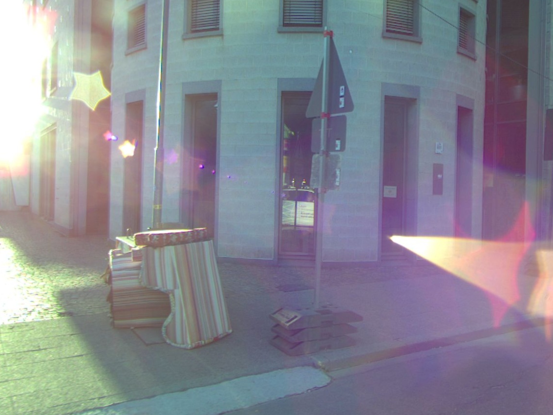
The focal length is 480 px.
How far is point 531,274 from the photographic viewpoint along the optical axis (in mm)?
8482

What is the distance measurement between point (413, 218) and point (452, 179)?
4.66 ft

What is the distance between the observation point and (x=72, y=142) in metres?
13.5

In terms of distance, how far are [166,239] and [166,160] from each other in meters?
5.16

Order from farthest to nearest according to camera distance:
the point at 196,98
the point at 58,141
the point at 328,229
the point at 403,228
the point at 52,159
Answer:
the point at 52,159
the point at 58,141
the point at 196,98
the point at 403,228
the point at 328,229

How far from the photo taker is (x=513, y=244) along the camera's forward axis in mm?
12699

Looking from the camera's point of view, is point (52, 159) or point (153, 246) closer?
point (153, 246)

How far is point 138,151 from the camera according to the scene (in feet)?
35.3

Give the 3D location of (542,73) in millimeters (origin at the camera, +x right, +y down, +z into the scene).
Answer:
(6036, -2925, 11026)

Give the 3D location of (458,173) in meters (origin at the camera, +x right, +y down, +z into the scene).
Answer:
(3.98, -0.72, 10.66)

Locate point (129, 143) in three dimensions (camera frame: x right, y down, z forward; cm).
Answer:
(-330, -138, 1059)

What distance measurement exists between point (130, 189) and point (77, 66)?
507cm

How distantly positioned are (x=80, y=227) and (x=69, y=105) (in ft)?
11.0

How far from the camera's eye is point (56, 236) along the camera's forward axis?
41.0ft

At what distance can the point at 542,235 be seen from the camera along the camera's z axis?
11.2 m

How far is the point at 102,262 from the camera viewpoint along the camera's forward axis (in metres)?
8.33

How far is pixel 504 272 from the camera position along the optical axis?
28.5 ft

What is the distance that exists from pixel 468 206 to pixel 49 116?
44.4 ft

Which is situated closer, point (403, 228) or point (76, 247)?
point (403, 228)

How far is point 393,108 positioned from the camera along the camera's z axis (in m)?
11.1

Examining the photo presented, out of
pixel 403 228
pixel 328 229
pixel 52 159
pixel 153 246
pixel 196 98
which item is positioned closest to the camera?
pixel 153 246

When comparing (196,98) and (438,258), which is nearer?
(438,258)

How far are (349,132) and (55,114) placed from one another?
10.6 m
